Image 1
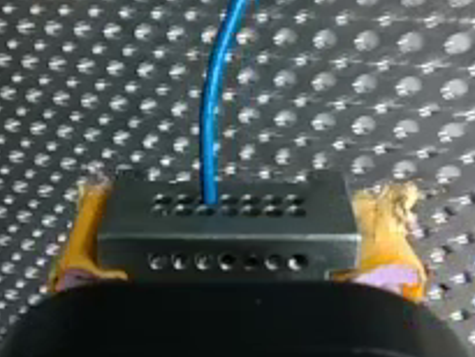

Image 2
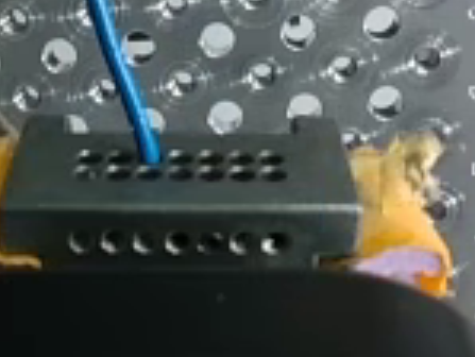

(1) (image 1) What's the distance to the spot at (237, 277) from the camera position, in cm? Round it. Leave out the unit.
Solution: 12
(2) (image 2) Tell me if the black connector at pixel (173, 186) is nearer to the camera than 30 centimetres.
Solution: yes
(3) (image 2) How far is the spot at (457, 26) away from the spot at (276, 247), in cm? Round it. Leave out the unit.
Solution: 13
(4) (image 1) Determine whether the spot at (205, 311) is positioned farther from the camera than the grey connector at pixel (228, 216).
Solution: no
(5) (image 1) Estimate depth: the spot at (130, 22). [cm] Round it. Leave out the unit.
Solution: 37
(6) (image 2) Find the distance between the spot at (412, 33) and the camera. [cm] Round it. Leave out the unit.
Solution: 23
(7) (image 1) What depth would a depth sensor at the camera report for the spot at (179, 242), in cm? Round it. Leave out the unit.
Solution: 11
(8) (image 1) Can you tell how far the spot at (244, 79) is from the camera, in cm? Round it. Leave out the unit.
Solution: 35
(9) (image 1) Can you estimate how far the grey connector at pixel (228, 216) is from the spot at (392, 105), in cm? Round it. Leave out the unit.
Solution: 23
